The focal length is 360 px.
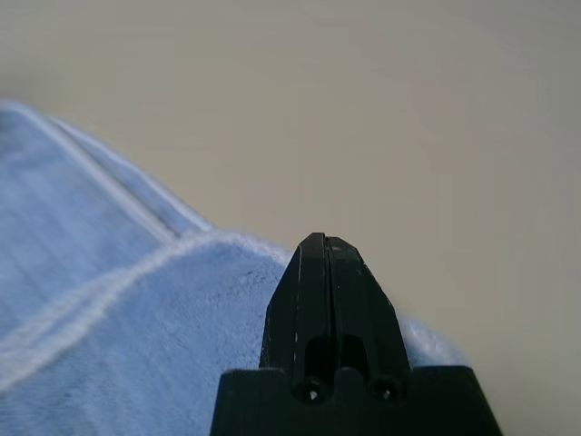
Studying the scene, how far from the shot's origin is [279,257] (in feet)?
0.446

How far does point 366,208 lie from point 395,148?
0.050 meters

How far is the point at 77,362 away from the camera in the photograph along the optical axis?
11.7 centimetres

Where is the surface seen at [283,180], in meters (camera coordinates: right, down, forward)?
(-0.001, -0.020, 0.186)

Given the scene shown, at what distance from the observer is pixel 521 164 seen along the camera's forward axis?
0.621 feet

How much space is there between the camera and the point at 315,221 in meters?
0.168

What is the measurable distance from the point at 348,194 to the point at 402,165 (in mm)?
38

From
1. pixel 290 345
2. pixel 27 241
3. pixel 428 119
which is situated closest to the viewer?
pixel 290 345

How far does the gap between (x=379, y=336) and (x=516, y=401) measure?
0.077 metres

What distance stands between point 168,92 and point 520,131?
0.735 ft

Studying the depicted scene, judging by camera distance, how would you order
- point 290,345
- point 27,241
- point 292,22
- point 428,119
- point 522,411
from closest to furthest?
1. point 290,345
2. point 522,411
3. point 27,241
4. point 428,119
5. point 292,22

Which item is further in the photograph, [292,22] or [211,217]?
[292,22]

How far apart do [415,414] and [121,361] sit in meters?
0.098

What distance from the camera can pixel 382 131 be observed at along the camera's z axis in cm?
21.0

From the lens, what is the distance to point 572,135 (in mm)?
204

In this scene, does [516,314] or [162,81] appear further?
[162,81]

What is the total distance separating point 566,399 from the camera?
4.62 inches

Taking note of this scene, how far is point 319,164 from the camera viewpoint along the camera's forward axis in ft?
0.634

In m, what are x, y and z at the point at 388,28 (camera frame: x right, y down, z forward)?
(0.088, -0.161, 0.301)

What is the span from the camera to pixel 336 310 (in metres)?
0.083

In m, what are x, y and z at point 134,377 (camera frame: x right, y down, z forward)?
(-0.049, 0.052, 0.115)

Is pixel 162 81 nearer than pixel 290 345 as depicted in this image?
No
